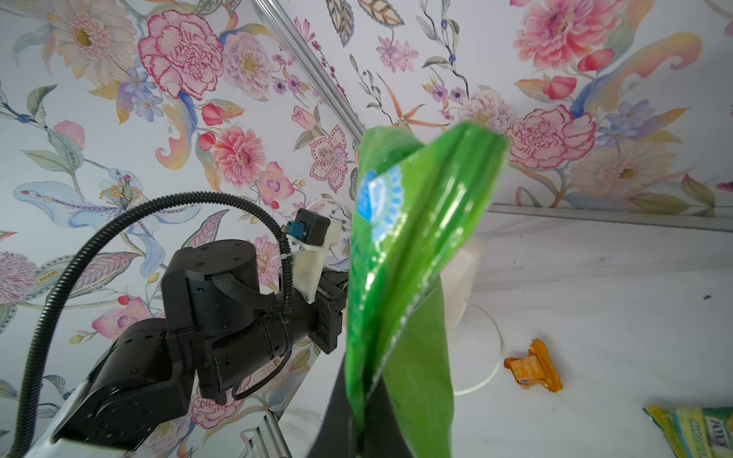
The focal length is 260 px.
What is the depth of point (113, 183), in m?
0.494
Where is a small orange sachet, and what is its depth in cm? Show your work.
Position in the image: (533, 369)
Endpoints: (519, 384), (551, 362)
Span in pixels = sqrt((551 - 519)^2 + (384 - 362)^2) = 39 px
True span ≈ 5.7 cm
Distance from the camera = focal length * true span / span in pixels = 260 * 5.7 / 39 = 38.0 cm
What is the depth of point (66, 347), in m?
0.477
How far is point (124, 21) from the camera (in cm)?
48.6
